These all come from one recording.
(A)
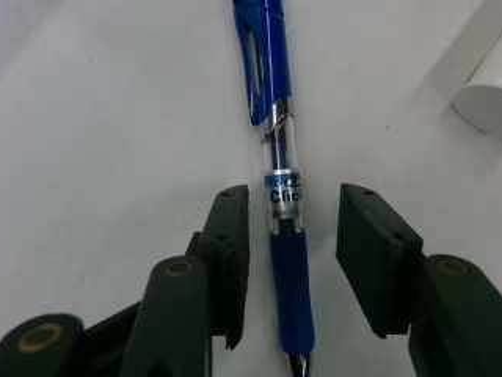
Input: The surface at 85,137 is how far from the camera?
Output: 11.8cm
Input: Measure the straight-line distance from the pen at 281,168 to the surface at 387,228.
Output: 4.3cm
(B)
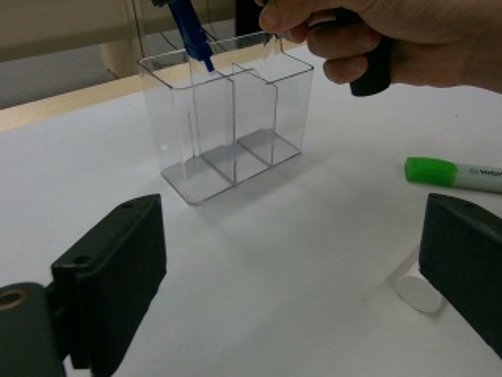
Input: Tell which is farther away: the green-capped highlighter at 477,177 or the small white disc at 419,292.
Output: the green-capped highlighter
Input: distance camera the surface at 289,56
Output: 29.3cm
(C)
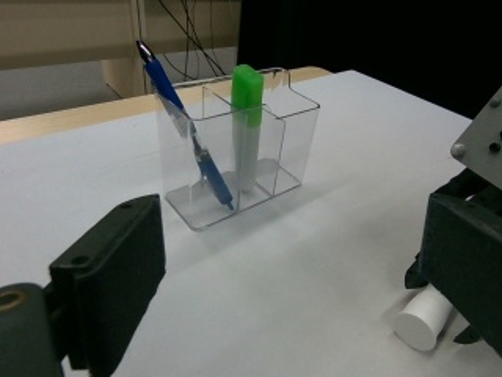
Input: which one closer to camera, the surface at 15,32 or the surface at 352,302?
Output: the surface at 352,302
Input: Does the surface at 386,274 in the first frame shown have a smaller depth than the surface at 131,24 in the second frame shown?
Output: yes
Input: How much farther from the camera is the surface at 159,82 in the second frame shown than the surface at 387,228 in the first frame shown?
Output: 15.3cm
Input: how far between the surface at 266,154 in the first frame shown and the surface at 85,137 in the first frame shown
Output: 6.2cm
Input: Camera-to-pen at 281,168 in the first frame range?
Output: 10.8cm
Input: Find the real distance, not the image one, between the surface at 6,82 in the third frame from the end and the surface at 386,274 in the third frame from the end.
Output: 13.3cm
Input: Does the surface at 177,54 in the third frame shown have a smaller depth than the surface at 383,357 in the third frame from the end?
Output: no
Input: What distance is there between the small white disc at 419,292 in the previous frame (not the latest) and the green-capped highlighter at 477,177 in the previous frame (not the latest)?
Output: 14.8cm
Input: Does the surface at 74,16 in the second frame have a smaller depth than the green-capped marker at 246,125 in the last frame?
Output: no
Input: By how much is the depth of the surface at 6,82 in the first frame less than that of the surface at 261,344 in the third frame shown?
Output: 8.9cm
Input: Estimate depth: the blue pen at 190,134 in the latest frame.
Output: 23.0cm
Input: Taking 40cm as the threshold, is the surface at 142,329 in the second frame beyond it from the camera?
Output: no
